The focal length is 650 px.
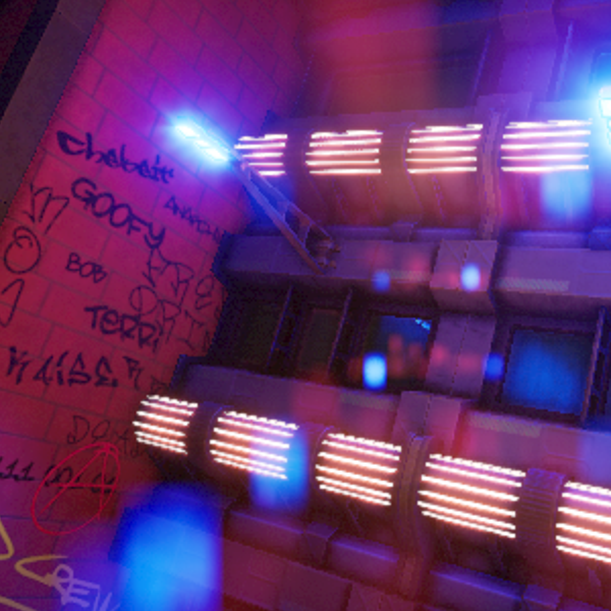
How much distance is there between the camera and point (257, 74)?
1205 cm

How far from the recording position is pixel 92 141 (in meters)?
9.72

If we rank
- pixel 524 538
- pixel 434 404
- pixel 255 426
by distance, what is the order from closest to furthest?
pixel 524 538 → pixel 434 404 → pixel 255 426

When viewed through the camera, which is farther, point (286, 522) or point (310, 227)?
point (310, 227)

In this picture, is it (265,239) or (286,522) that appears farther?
(265,239)

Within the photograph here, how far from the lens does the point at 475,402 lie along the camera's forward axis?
8.39 m

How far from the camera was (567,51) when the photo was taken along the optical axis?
942 cm

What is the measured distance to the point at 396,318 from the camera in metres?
10.1

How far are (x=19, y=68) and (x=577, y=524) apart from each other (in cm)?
848

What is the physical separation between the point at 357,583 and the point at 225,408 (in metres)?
3.15

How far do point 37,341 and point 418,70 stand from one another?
301 inches

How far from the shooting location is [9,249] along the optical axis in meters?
8.98

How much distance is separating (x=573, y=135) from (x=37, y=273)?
23.6 feet

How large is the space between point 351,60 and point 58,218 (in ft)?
20.3

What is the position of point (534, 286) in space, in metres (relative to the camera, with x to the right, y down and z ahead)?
(3.04, -0.25, 8.17)

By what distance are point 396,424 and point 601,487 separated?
107 inches

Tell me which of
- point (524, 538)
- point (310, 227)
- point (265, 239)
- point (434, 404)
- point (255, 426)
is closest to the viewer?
point (524, 538)

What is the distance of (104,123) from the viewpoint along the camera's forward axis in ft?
32.3

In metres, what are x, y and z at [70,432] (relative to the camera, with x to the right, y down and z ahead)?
(-3.12, 1.78, 9.80)

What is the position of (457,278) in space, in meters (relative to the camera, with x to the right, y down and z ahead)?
(2.13, -0.37, 8.73)

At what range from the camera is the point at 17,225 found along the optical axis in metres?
9.03

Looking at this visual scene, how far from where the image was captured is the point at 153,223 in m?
10.6
